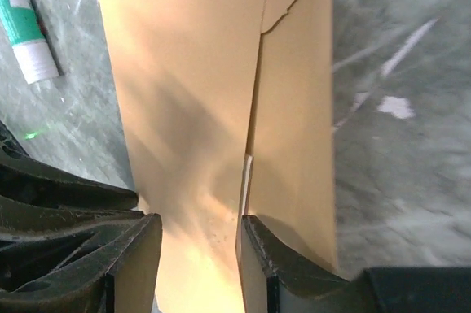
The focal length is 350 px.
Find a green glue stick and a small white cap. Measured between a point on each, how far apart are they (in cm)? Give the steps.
Green glue stick: pixel (17, 22), depth: about 20.2 cm
Small white cap: pixel (32, 52), depth: about 20.9 cm
Offset across the image: about 1.6 cm
Depth offset = 20.9 - 20.2 = 0.7 cm
Distance = sqrt(offset across the image^2 + depth offset^2) = sqrt(1.6^2 + 0.7^2) = 1.7 cm
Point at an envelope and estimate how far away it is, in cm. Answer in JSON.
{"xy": [219, 48], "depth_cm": 13.1}
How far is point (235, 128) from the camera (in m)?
0.142
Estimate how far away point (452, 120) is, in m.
0.092
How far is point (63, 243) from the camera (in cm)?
17.3
